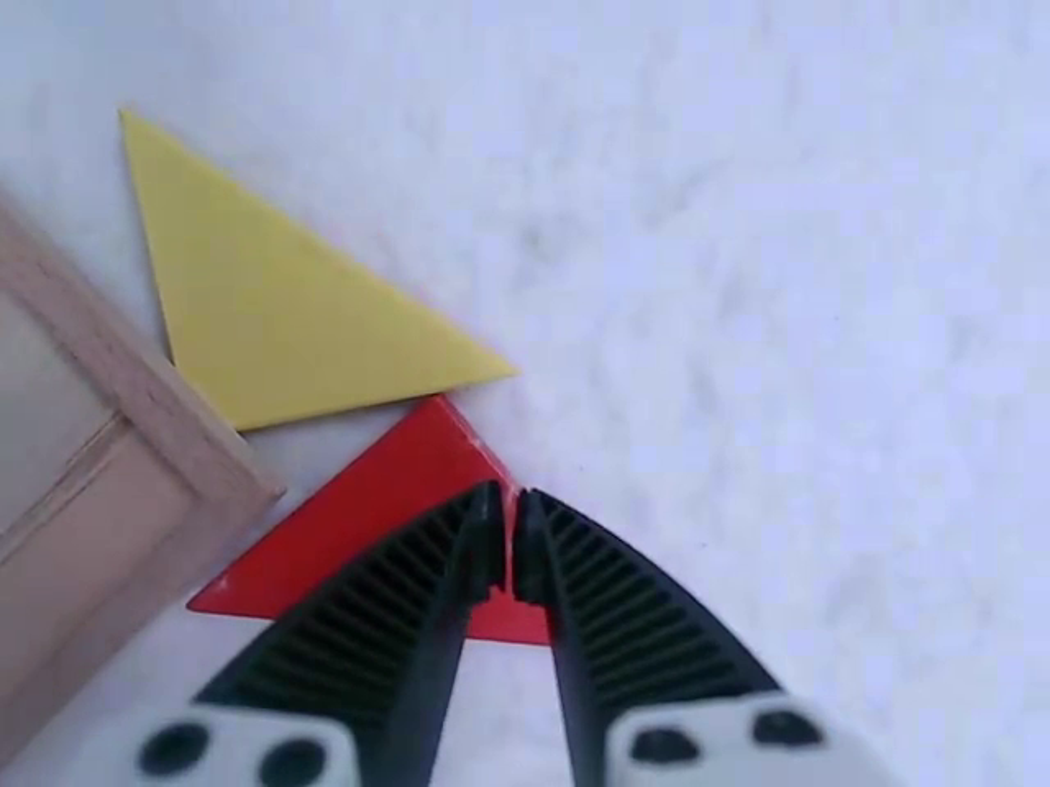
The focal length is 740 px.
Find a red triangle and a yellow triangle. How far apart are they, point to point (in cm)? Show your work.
Red triangle: pixel (432, 458), depth: about 15.1 cm
Yellow triangle: pixel (286, 332), depth: about 15.2 cm
Difference across the image: about 4.0 cm
Depth difference = 15.2 - 15.1 = 0.1 cm
Straight-line distance = sqrt(difference across the image^2 + depth difference^2) = sqrt(4.0^2 + 0.1^2) = 4.0 cm
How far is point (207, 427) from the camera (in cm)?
15.4
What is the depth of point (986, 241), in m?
0.152
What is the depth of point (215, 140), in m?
0.156
